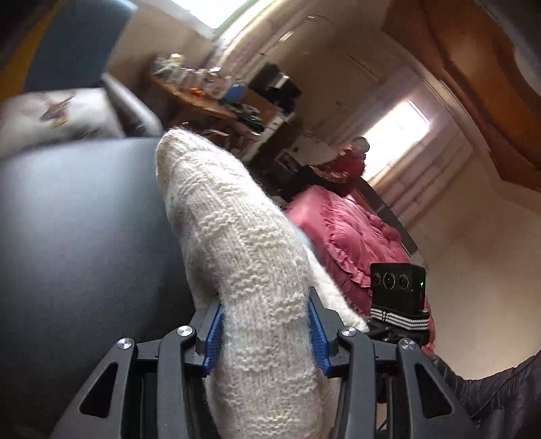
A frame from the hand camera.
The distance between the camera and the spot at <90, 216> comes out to 20 cm.
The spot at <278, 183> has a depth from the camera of 246 cm.
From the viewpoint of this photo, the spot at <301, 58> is 181 cm away.
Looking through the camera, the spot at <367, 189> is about 238 cm away.
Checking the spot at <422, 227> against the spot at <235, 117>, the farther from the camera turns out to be the spot at <422, 227>.
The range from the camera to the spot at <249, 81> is 166 cm.
